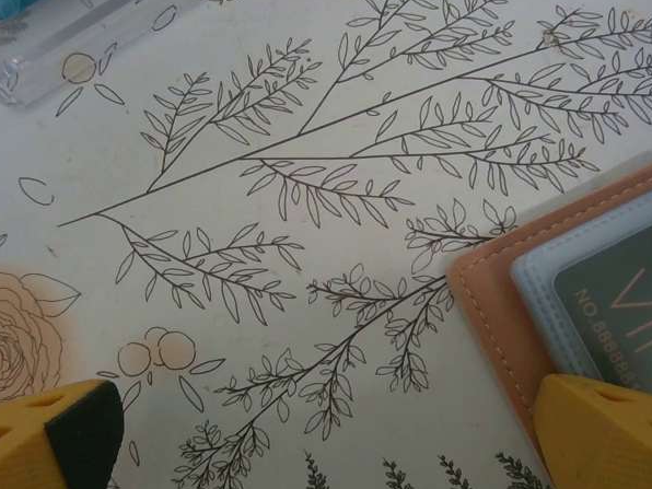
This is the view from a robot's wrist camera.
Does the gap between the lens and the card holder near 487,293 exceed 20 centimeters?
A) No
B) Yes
A

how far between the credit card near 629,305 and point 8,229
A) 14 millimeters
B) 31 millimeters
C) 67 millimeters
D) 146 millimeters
D

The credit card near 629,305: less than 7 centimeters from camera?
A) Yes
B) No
B

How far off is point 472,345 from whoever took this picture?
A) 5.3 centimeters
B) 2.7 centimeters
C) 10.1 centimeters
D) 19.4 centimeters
C

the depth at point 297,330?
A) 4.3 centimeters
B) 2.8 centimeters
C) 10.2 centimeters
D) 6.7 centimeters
C

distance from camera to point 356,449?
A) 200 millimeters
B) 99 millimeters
B

